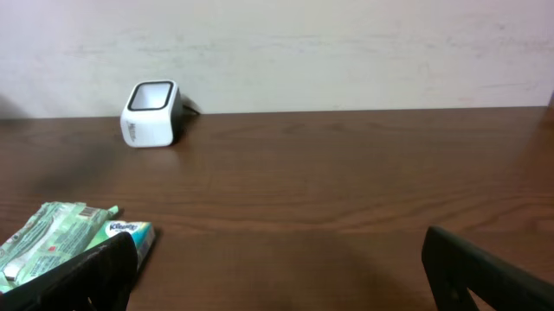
Question: Along the line the hand is pointing, how far ahead of the fingertips does the pale green wipes pack at (56, 233) lie? [inches] No need to be exact. Leave out the unit.
Answer: 6

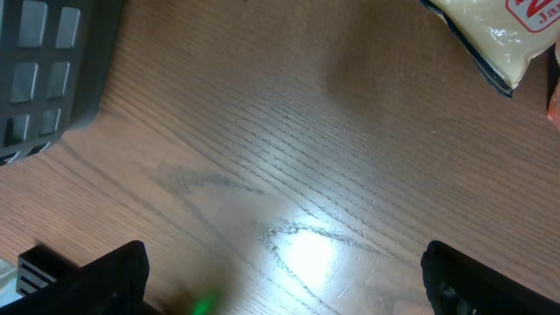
Question: Along the line the hand is pointing, how far ahead of the fingertips does the packet at (506, 30) lie? [inches] No need to be exact. Leave out the unit.
Answer: 3

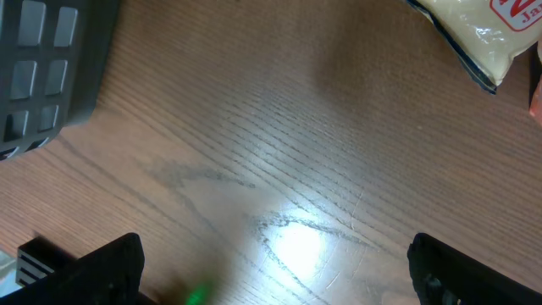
Question: Along the line the hand is pointing, how far ahead of the fingertips does the packet at (489, 29) lie? [inches] No need to be exact. Leave out the unit.
Answer: 3

